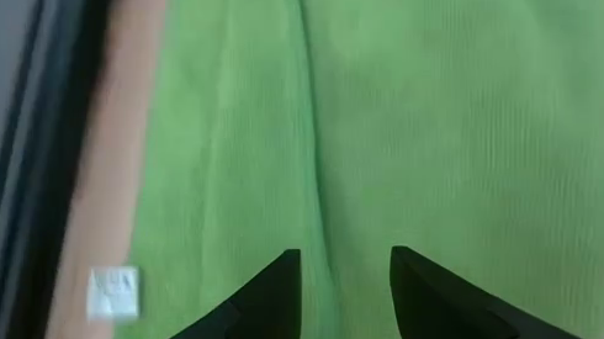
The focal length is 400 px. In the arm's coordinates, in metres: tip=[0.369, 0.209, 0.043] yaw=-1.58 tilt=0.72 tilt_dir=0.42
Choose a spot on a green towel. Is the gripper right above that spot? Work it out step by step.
Green towel: pixel (383, 114)
Where the gripper would land: (374, 279)
Offset right in the picture ≈ 0.008 m
Offset up in the picture ≈ 0.064 m
Picture right, in the arm's axes = (cos(yaw), sin(yaw)) = (cos(-1.58), sin(-1.58)) = (-0.009, -1.000)
Picture up, in the arm's axes = (-sin(yaw), cos(yaw)) = (1.000, -0.009)
Move = offset right · picture right + offset up · picture up = 0.008 · (-0.009, -1.000) + 0.064 · (1.000, -0.009) = (0.064, -0.009) m
Goal = tip + move = (0.369, 0.209) + (0.064, -0.009) = (0.433, 0.200) m
Length of the move = √(0.064² + (-0.009)²) = 0.065 m
Lined up (within 0.02 m)? 0.065 ≥ 0.02, so no
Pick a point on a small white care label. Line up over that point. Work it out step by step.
Small white care label: pixel (112, 289)
Where the gripper would land: (374, 279)
Offset right in the picture ≈ -0.122 m
Offset up in the picture ≈ 0.000 m
Picture right, in the arm's axes = (cos(yaw), sin(yaw)) = (cos(-1.58), sin(-1.58)) = (-0.009, -1.000)
Picture up, in the arm's axes = (-sin(yaw), cos(yaw)) = (1.000, -0.009)
Move = offset right · picture right + offset up · picture up = -0.122 · (-0.009, -1.000) + 0.000 · (1.000, -0.009) = (0.001, 0.122) m
Goal = tip + move = (0.369, 0.209) + (0.001, 0.122) = (0.370, 0.331) m
Length of the move = √(0.001² + 0.122²) = 0.122 m
Lined up before the move (within 0.02 m)? 0.122 ≥ 0.02, so no
